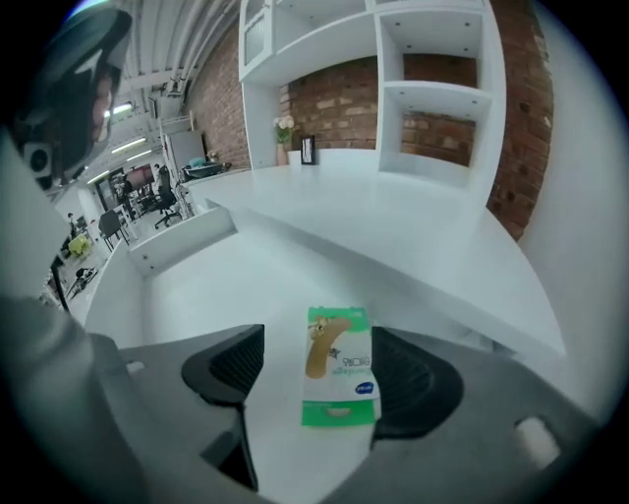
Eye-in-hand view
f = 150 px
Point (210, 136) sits 67.0 inches from the camera.
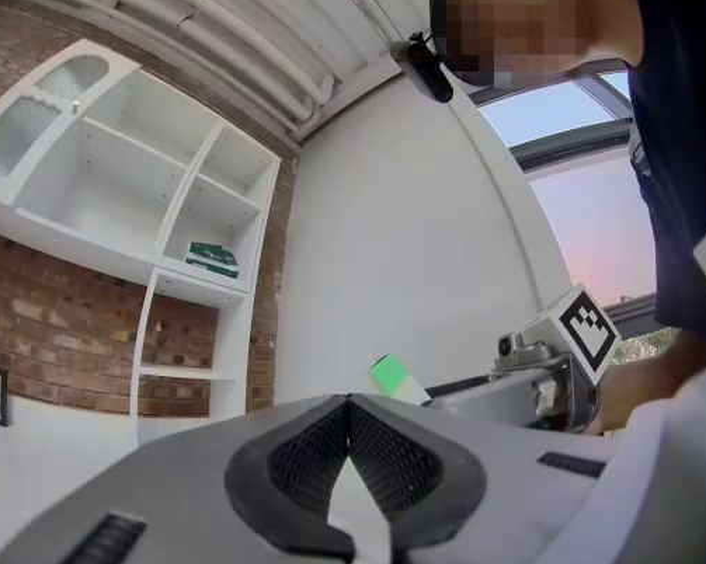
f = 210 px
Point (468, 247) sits 25.1 inches from the camera.
